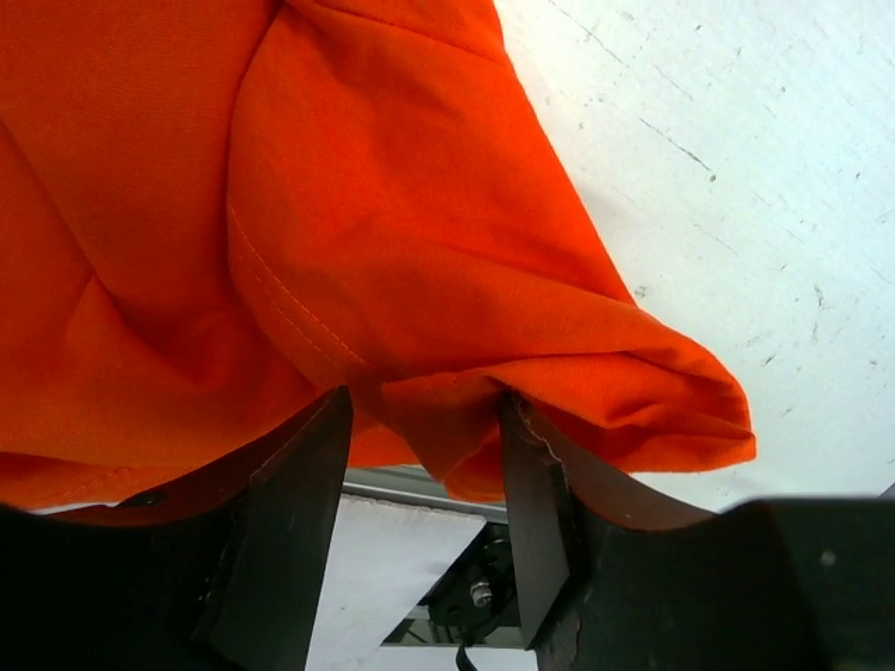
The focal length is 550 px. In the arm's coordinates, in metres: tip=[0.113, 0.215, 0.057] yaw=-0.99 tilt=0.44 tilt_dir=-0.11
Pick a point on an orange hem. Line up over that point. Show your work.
Orange hem: at (462, 406)
Where the gripper would land: (424, 404)
Error right in the picture ~ 0.009 m
Error up in the picture ~ 0.004 m
Picture right, in the arm's axes = (cos(yaw), sin(yaw)) = (cos(-0.99), sin(-0.99)) = (0.549, -0.836)
Picture up, in the arm's axes = (-sin(yaw), cos(yaw)) = (0.836, 0.549)
Move = error right * picture right + error up * picture up = 0.009 * (0.549, -0.836) + 0.004 * (0.836, 0.549) = (0.008, -0.005) m
Target = tip + move = (0.113, 0.215) + (0.008, -0.005) = (0.121, 0.210) m
Length of the move = sqrt(0.008**2 + (-0.005)**2) = 0.009 m
Lined up before moving (within 0.02 m)? 0.009 < 0.02, so yes
